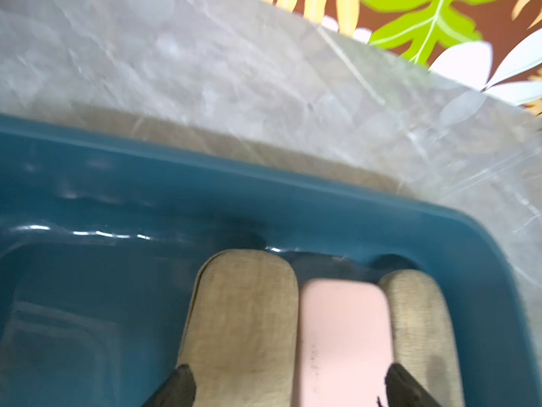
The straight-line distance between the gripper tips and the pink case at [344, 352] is 8.0cm.
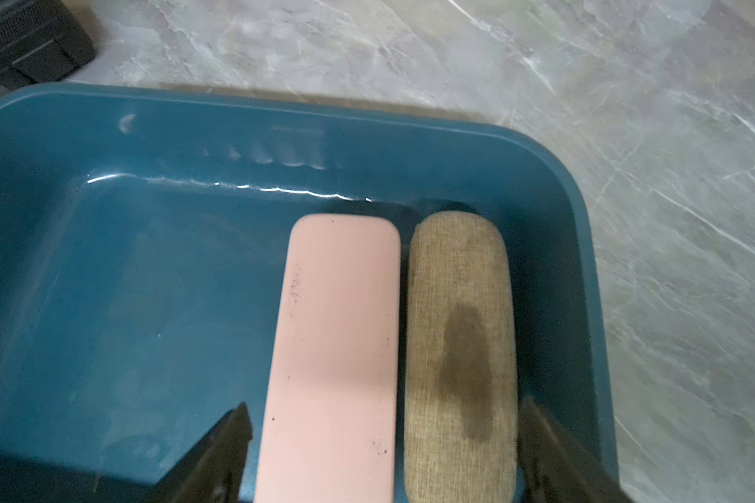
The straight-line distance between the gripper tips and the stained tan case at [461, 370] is 10.1cm.
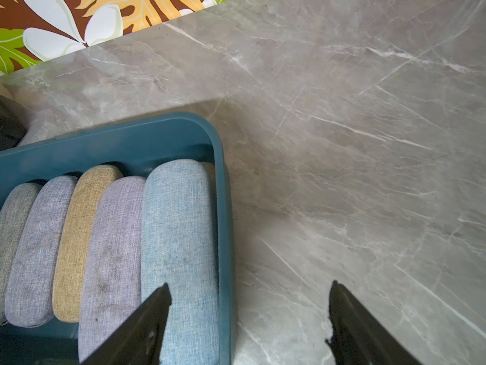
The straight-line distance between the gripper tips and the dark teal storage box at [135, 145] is 20.5cm.
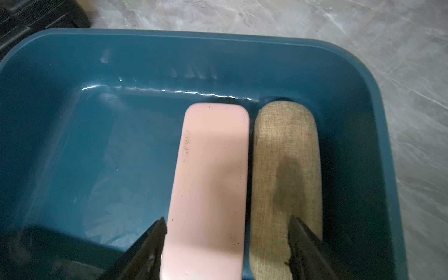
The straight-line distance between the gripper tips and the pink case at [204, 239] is 5.1cm.
